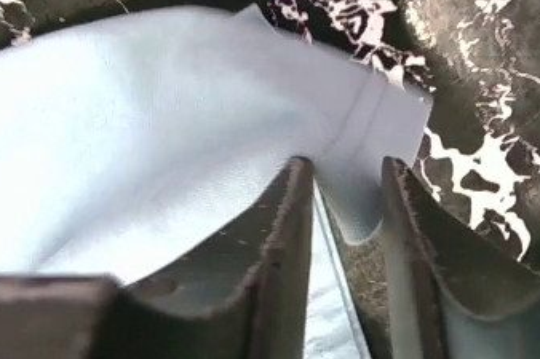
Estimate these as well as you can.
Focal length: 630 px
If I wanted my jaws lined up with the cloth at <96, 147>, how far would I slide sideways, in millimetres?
My estimate is 100 mm to the left.

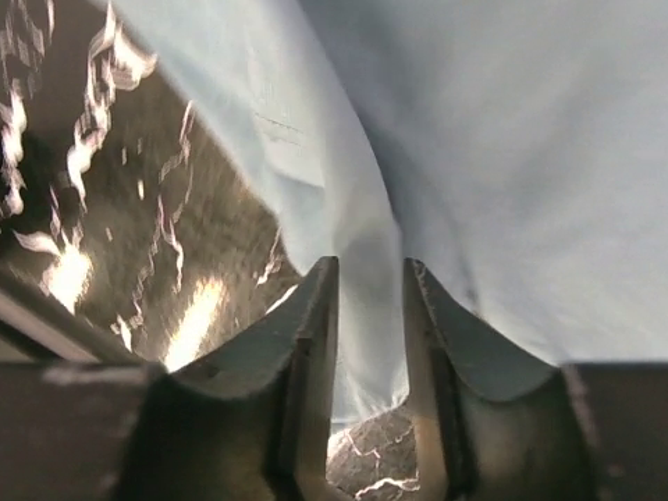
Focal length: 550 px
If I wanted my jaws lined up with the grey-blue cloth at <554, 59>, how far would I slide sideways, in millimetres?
My estimate is 57 mm to the right.

